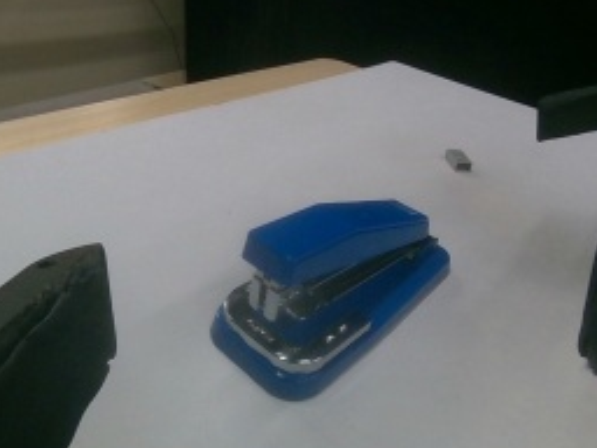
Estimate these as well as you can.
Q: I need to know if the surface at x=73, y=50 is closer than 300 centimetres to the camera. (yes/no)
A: Yes
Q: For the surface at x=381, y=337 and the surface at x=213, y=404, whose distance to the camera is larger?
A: surface at x=381, y=337
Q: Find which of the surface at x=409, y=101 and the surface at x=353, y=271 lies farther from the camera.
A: surface at x=409, y=101
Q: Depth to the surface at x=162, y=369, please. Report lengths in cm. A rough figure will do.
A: 20
